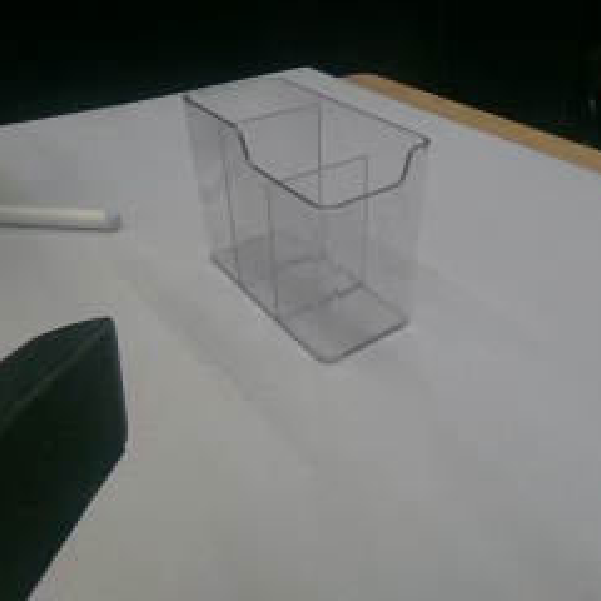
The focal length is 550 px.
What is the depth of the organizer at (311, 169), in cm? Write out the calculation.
Physical span ≈ 14.9 cm
Edge pixels: (300, 85), (343, 354)
Span in pixels = sqrt((343 - 300)^2 + (354 - 85)^2) = 272 px
Depth = focal length * physical span / span in pixels = 550 * 14.9 / 272 = 30.1 cm
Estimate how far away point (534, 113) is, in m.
1.675
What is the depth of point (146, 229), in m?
0.374
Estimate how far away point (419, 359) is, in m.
0.273
